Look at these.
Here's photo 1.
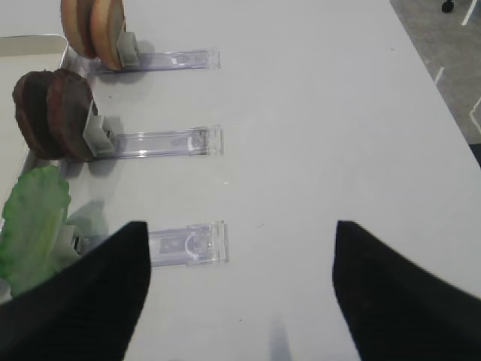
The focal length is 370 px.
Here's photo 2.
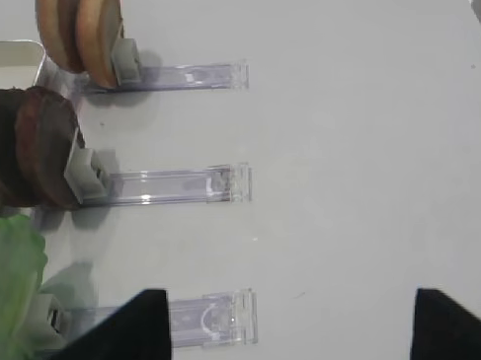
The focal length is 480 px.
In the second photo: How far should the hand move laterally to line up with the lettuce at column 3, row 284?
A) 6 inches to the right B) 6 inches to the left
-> B) 6 inches to the left
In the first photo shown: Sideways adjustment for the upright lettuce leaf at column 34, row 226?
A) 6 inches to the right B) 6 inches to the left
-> B) 6 inches to the left
